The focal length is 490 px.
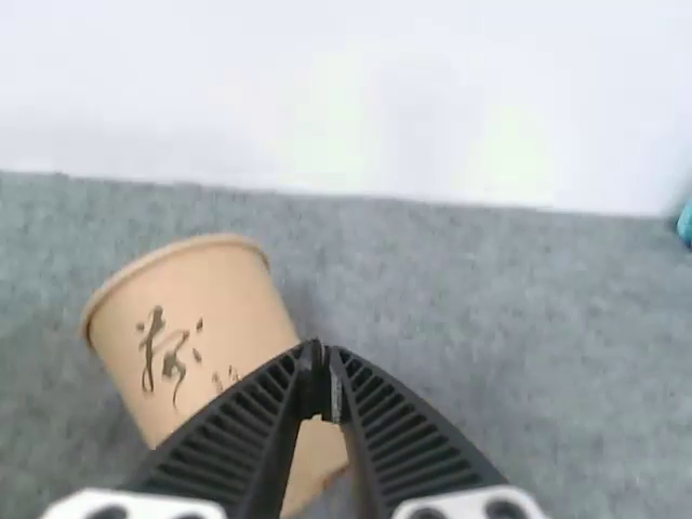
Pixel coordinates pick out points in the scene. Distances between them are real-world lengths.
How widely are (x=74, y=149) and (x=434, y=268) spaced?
0.755ft

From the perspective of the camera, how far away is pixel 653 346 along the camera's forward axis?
270mm

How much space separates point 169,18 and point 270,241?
0.13m

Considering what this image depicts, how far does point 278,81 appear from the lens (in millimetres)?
280

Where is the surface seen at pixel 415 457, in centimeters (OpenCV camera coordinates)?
(1.0, 3.5, 8.6)

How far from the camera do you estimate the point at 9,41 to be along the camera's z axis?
251 mm

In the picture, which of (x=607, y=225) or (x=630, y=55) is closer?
(x=630, y=55)

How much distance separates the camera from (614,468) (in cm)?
21.9

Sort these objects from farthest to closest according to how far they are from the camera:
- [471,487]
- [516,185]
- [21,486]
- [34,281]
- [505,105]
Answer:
[516,185] > [505,105] > [34,281] > [21,486] > [471,487]

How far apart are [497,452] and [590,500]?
0.04 metres

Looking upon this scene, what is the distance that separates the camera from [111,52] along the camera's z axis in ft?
0.85

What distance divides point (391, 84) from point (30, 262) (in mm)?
217

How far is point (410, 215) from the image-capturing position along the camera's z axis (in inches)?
12.39

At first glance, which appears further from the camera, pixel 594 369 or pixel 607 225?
pixel 607 225

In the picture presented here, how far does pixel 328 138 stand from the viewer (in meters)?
0.31

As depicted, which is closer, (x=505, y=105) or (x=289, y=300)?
(x=289, y=300)

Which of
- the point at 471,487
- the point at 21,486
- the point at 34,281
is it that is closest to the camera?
the point at 471,487

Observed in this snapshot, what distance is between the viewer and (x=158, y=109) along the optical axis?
289 millimetres

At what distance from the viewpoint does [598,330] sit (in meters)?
0.27

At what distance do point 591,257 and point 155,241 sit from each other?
0.868 feet

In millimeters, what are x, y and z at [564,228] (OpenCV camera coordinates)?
(139, -21, 326)

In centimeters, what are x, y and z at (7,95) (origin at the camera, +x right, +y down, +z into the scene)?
(-19.7, -9.3, 27.3)
